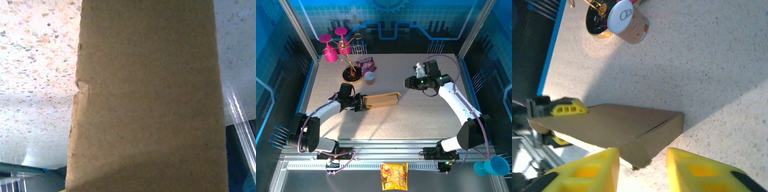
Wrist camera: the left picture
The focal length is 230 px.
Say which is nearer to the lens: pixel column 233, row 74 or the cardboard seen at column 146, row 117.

the cardboard seen at column 146, row 117

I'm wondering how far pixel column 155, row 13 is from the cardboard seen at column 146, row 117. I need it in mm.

29 millimetres

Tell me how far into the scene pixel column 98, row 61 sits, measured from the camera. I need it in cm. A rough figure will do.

6 centimetres

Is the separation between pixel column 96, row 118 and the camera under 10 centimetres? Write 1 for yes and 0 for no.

1

